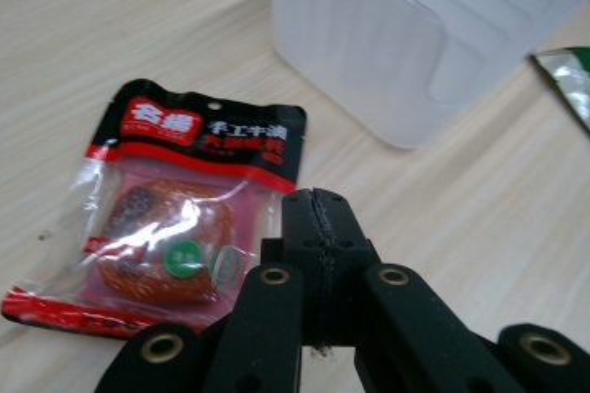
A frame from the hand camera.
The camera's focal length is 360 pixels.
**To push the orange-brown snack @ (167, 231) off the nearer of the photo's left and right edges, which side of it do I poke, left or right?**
right

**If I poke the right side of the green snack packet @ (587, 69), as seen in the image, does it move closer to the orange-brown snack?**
yes

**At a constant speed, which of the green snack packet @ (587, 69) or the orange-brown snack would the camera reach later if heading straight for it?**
the green snack packet

